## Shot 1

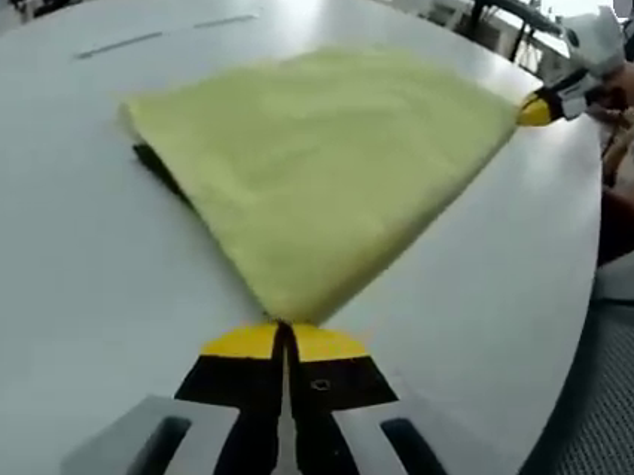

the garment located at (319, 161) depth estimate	8.0 inches
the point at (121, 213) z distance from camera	6.3 inches
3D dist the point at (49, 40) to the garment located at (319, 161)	22.9 inches
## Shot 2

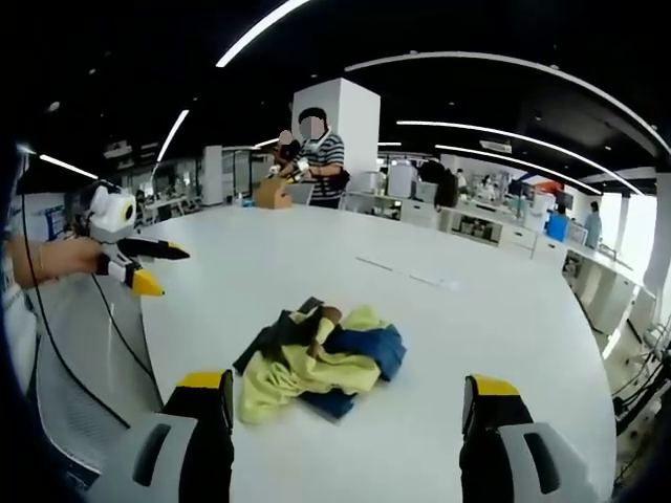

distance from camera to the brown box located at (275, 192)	53.5 inches
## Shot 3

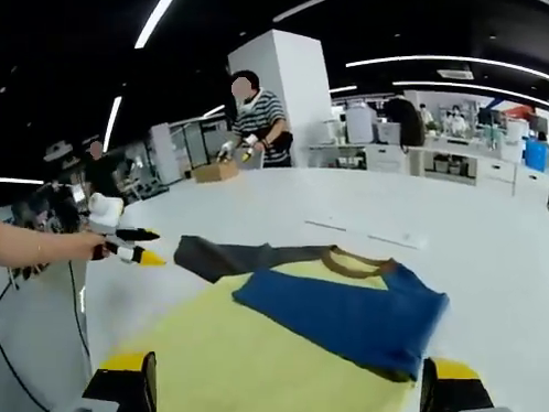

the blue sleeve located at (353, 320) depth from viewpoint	10.0 inches
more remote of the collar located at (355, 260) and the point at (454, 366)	the collar located at (355, 260)
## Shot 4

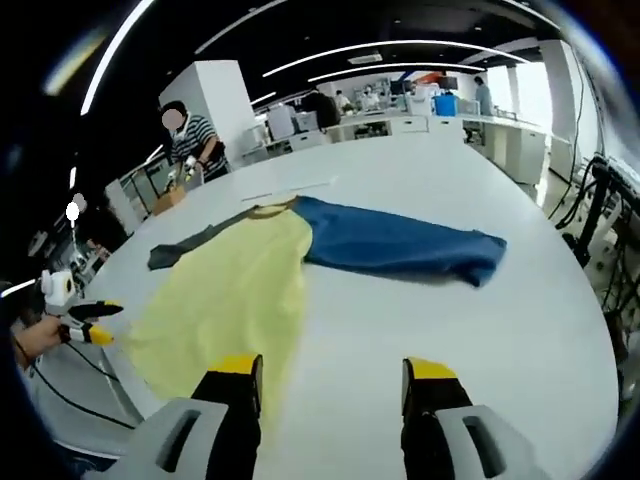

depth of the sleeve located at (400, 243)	10.0 inches
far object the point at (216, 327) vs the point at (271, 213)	the point at (271, 213)
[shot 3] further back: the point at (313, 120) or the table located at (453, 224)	the point at (313, 120)
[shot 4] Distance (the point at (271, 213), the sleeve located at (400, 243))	11.1 inches
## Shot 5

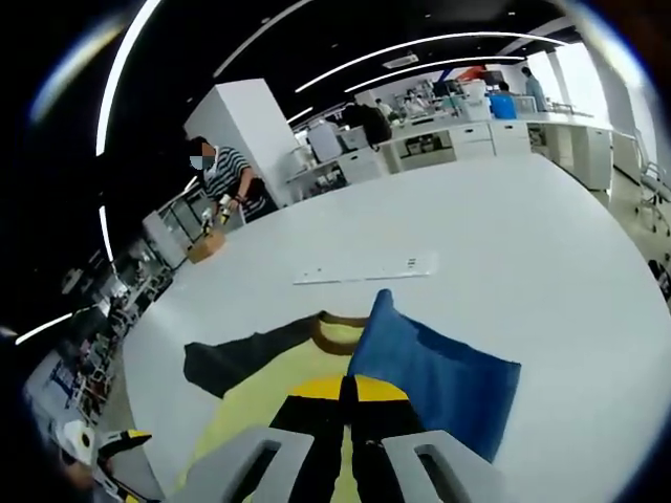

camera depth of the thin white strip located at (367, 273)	15.9 inches
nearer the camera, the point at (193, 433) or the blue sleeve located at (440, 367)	the blue sleeve located at (440, 367)
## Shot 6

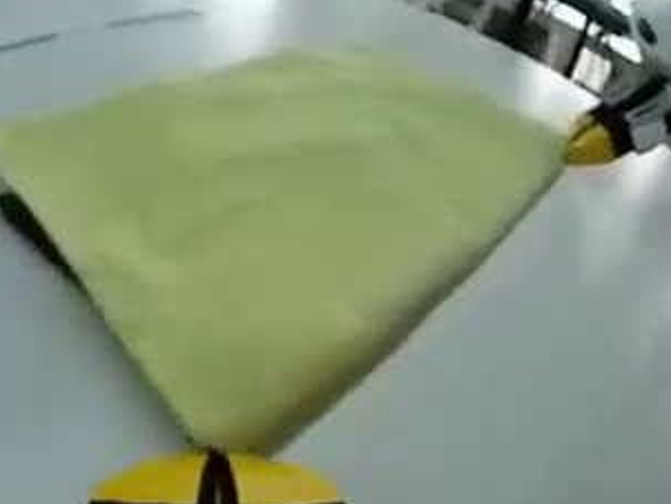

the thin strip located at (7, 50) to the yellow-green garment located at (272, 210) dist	12.5 inches
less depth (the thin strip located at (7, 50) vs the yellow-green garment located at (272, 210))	the yellow-green garment
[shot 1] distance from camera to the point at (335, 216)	6.9 inches
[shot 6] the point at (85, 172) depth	8.0 inches
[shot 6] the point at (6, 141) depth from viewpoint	8.3 inches
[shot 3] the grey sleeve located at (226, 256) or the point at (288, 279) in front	the point at (288, 279)
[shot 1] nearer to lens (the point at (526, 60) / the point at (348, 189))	the point at (348, 189)
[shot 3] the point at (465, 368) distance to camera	2.2 inches
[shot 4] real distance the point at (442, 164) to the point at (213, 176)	63.9 inches
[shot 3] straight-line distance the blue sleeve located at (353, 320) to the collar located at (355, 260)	5.7 inches
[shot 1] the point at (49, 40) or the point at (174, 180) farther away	the point at (49, 40)
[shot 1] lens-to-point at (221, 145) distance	7.9 inches
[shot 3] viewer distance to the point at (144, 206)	51.4 inches
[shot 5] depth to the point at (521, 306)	8.4 inches
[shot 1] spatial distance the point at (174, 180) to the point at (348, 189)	4.2 inches
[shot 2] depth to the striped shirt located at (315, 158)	61.6 inches
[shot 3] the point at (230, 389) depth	7.5 inches
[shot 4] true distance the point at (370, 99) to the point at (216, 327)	242.2 inches
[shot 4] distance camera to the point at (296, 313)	8.4 inches
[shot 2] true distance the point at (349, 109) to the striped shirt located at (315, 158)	64.6 inches
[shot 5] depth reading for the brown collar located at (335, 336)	12.2 inches
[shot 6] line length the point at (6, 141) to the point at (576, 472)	12.6 inches
